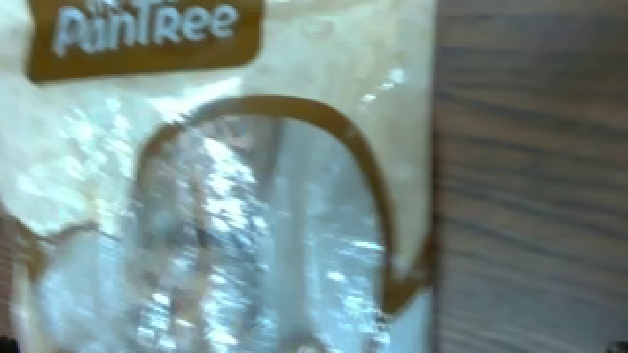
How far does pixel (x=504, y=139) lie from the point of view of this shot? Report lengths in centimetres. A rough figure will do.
17 centimetres
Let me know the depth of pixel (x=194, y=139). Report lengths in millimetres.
172 millimetres
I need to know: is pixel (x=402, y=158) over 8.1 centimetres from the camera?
yes
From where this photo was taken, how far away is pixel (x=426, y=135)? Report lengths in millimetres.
173 millimetres
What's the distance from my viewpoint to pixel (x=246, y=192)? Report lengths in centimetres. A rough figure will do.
17 centimetres
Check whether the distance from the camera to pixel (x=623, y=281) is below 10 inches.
yes
